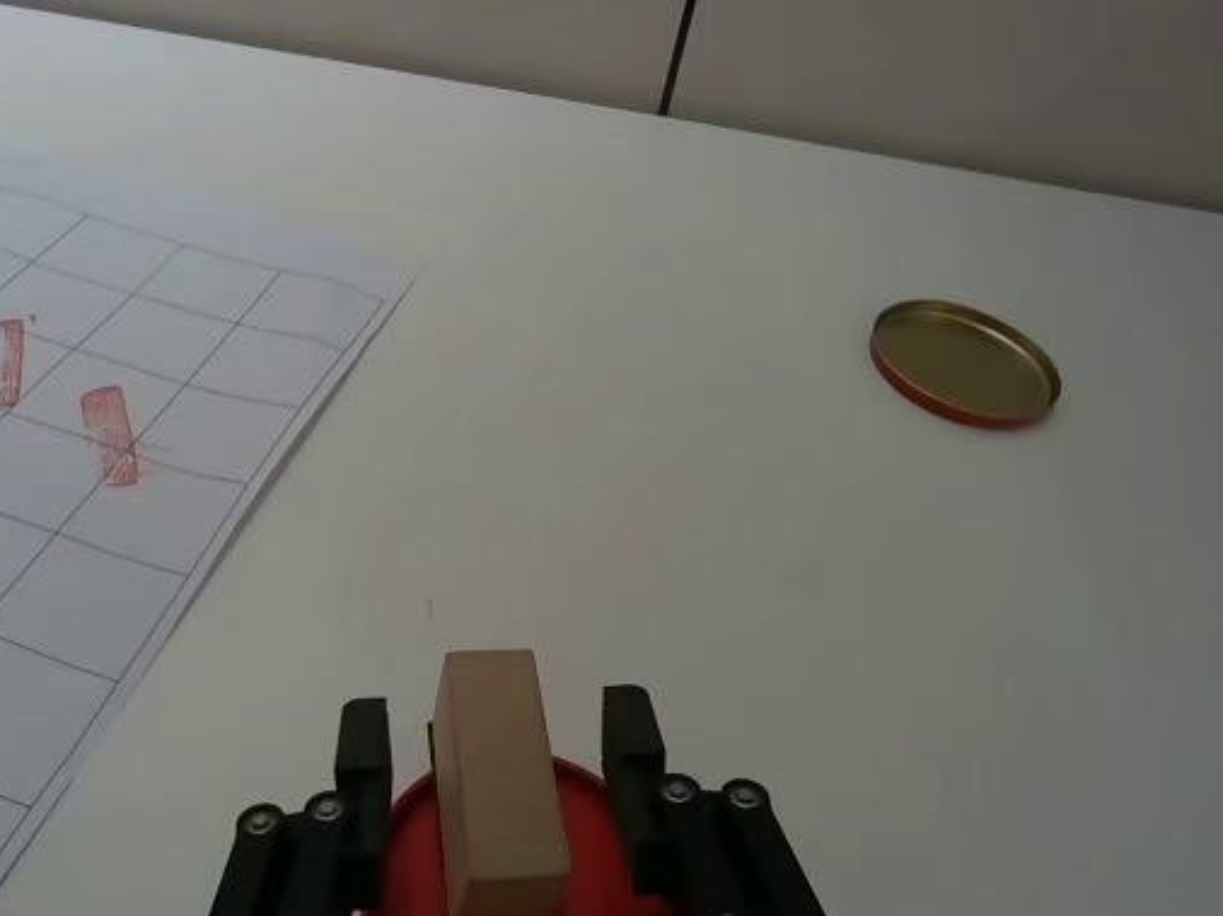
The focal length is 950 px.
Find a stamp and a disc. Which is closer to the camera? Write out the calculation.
Stamp: at (503, 784), depth ≈ 15.4 cm
Disc: at (963, 361), depth ≈ 36.4 cm
Depths: 15.4 < 36.4
Closer: stamp
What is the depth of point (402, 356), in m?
0.334
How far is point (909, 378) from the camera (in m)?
0.349
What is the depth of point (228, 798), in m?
0.231
